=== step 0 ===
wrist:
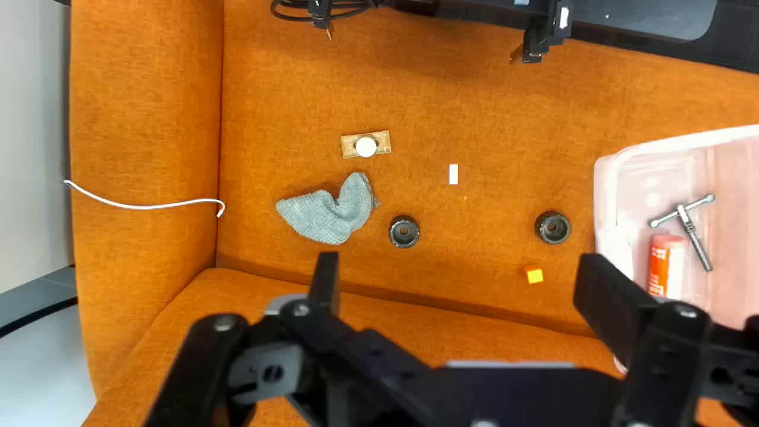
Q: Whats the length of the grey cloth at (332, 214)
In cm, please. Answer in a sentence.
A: In the real world, the longest dimension of the grey cloth at (332, 214) is about 16.8 cm.
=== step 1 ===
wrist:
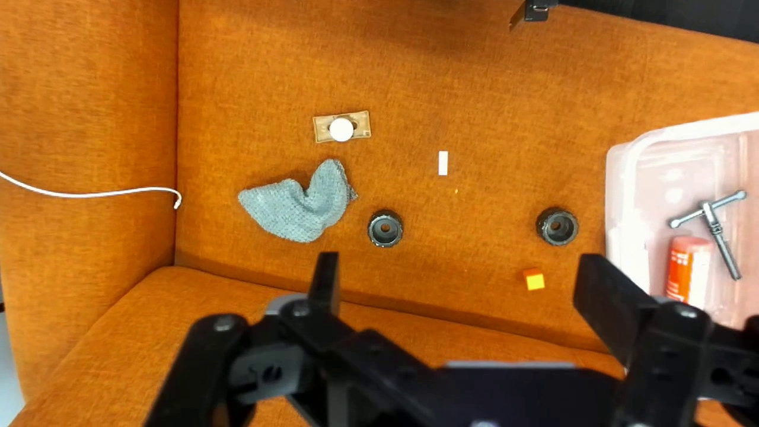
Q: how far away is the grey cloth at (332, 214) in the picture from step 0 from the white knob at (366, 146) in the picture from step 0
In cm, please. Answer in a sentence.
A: distance from the white knob at (366, 146) in the picture from step 0 to the grey cloth at (332, 214) in the picture from step 0 is roughly 14.3 cm
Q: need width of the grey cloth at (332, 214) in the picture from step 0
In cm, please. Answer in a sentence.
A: The width across the grey cloth at (332, 214) in the picture from step 0 works out to 10.8 cm.
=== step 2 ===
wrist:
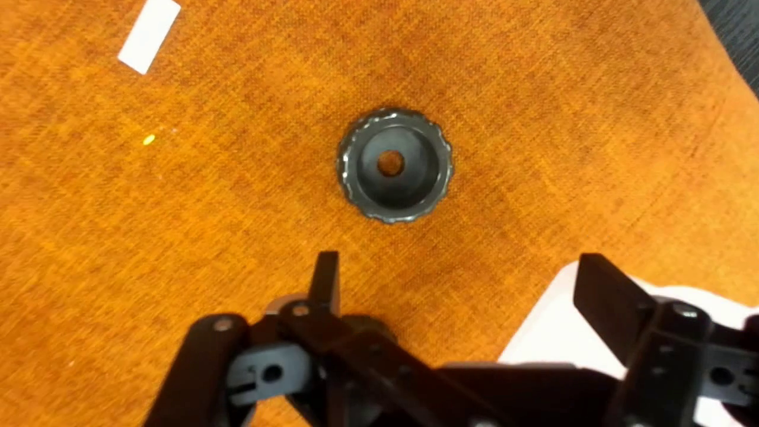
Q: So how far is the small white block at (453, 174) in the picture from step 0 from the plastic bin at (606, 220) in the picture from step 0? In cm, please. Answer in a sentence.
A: As the crow flies, the small white block at (453, 174) in the picture from step 0 to the plastic bin at (606, 220) in the picture from step 0 is 27.3 cm.
